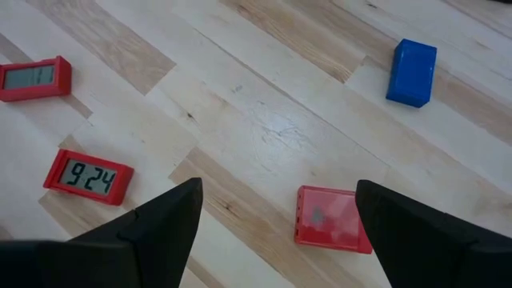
How much does the blue block at (410, 89) measure along its longest side in inches? -> 2.5 in
So how far away from us is the blue block at (410, 89) in this picture in inches? -> 9.5 in
How far away from the viewer does the red plug-like block at (330, 228) sit in inches? -> 7.7 in
